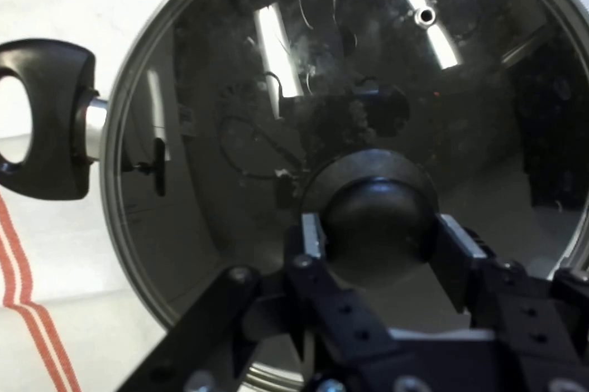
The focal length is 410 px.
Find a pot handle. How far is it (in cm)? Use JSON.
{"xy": [47, 183], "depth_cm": 22.7}
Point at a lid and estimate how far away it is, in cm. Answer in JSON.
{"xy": [220, 160], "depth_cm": 20.9}
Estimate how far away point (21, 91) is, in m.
0.308
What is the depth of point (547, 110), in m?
0.204
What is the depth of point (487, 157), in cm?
20.9
